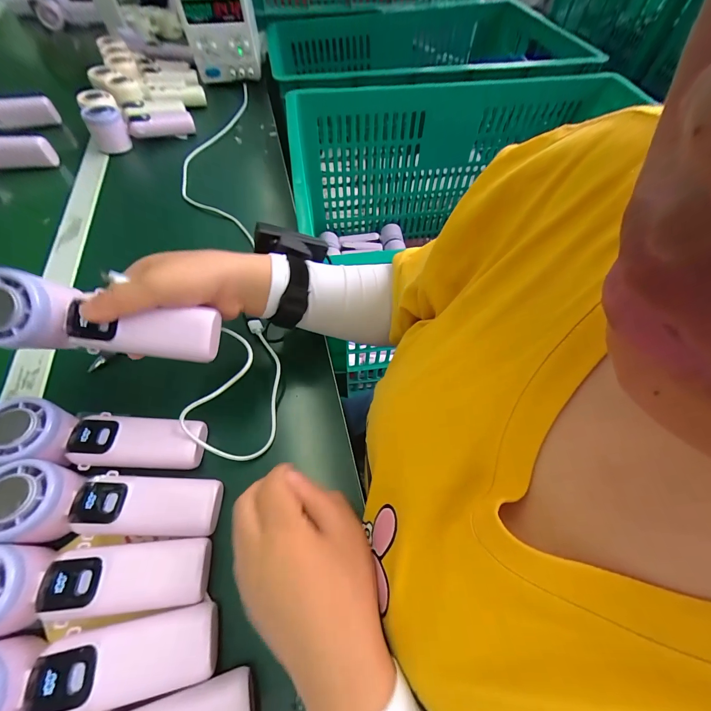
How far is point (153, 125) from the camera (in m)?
0.561
